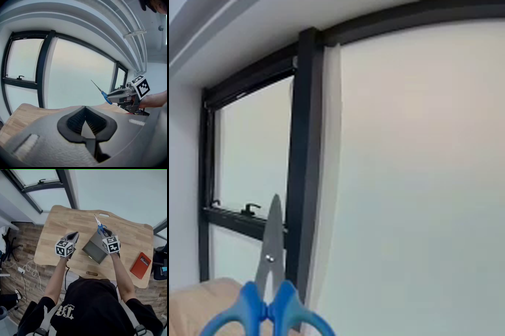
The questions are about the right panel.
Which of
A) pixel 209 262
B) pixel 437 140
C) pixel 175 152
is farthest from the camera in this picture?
pixel 209 262

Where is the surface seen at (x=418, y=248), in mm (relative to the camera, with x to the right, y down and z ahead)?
(277, 247, 713)

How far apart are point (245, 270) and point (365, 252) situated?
2.548 feet

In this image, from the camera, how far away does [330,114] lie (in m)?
0.946

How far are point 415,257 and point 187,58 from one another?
1.422 meters

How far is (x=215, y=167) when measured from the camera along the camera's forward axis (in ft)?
4.550

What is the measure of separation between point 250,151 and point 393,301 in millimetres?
1020

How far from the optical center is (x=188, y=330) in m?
0.378

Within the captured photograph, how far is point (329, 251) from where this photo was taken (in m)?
0.890

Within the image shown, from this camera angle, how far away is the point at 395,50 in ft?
2.750

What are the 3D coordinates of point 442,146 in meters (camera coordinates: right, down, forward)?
(0.328, -0.075, 0.727)

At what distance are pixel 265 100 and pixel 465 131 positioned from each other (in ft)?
2.967

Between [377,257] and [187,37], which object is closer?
[377,257]

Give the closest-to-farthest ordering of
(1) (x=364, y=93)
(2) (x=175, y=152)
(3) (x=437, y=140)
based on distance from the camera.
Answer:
(3) (x=437, y=140), (1) (x=364, y=93), (2) (x=175, y=152)

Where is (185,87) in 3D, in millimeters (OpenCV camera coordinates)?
(-957, -604, 1301)

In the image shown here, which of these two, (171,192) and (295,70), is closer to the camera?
(295,70)

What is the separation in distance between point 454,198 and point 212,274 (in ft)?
5.189

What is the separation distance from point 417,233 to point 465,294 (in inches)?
9.60

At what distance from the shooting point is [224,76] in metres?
1.269

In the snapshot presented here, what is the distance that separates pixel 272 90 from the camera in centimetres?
111.8

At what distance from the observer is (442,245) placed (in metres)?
0.679

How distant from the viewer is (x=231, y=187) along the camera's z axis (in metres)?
1.300

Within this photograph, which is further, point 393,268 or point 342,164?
point 342,164
